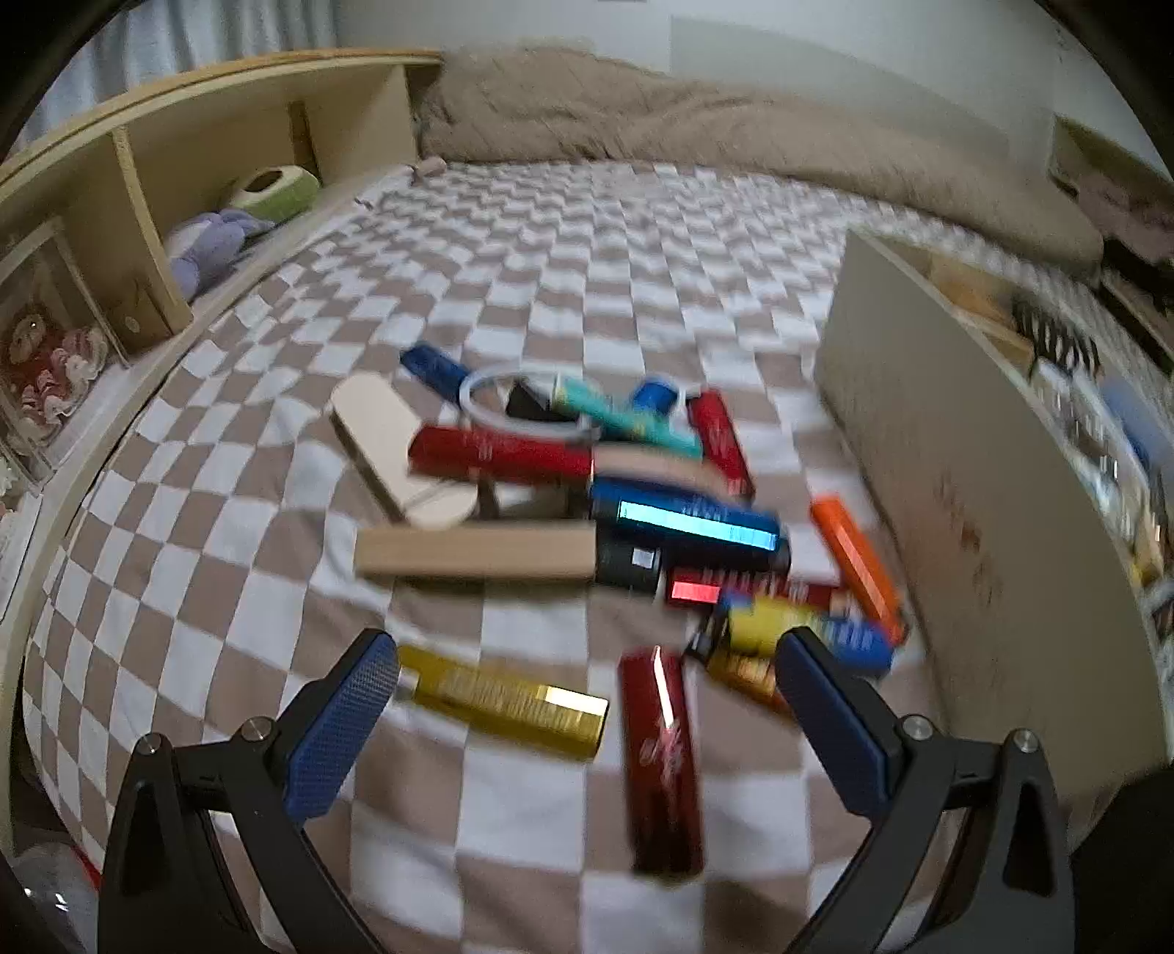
Looking at the image, the wooden block located at (560,548) is positioned relative to the gold lighter located at (499,704) in this vertical direction: up.
The wooden block located at (560,548) is the target; the vertical direction the glossy red lighter located at (662,776) needs to travel in the image is up.
